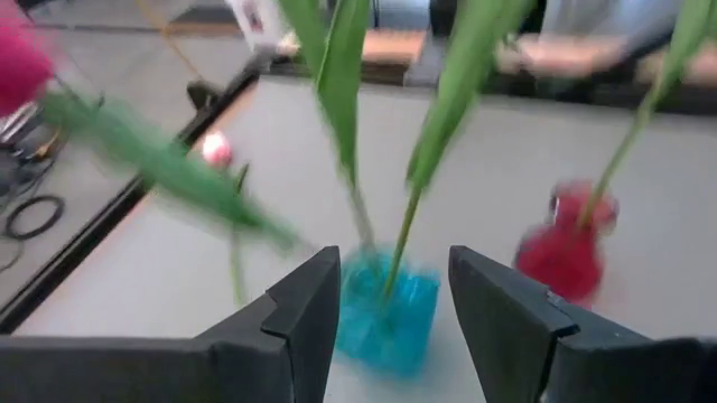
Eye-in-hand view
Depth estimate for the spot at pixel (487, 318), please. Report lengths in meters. Looks like 0.080 m.
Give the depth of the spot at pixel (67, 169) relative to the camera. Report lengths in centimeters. I'd say 202.2 cm.
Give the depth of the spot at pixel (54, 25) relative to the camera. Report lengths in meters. It's about 3.640 m away.
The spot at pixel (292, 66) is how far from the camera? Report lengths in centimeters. Approximately 64.9 cm.
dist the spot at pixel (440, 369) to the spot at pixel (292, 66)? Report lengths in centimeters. I get 55.3 cm.
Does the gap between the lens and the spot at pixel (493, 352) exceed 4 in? No.
